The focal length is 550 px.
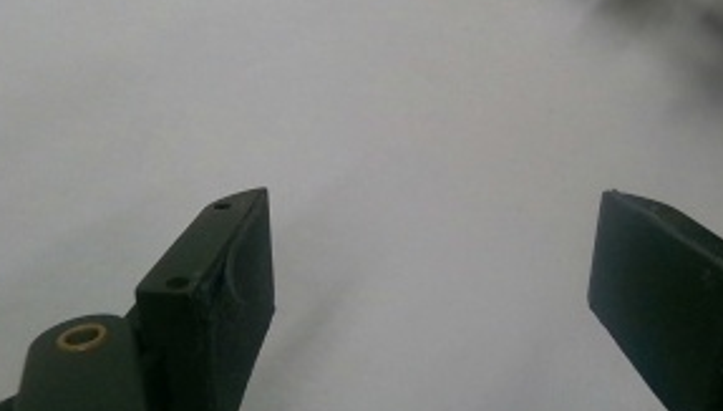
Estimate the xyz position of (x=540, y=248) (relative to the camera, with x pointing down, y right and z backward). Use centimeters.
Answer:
(1.6, 6.7, -20.1)

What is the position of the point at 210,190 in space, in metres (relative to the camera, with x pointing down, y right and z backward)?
(-0.005, -0.046, -0.169)

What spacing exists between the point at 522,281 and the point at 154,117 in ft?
0.443

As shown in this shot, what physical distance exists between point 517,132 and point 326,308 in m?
0.119

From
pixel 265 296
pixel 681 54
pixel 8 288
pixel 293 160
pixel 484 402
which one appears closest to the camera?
pixel 265 296

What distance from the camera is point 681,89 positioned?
0.959 feet

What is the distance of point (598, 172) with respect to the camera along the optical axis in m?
0.234

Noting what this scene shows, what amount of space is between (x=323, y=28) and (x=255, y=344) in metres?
0.160

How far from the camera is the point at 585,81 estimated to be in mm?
265

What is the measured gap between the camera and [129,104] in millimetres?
175

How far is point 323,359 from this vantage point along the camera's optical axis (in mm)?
153

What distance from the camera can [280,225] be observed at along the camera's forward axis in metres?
0.171

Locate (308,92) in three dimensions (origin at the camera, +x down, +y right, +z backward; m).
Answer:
(-0.042, -0.019, -0.202)

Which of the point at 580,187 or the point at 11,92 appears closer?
the point at 11,92

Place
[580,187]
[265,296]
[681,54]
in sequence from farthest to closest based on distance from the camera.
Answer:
[681,54] → [580,187] → [265,296]

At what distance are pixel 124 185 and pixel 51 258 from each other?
2.9cm

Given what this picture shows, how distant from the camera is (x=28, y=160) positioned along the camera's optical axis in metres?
0.155

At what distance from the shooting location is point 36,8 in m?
0.182

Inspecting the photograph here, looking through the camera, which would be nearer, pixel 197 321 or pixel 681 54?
pixel 197 321

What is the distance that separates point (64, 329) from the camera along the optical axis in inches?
2.85

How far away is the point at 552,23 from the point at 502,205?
5.09 inches

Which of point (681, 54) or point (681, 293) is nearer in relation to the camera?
point (681, 293)

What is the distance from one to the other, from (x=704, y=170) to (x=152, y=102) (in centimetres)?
24.9
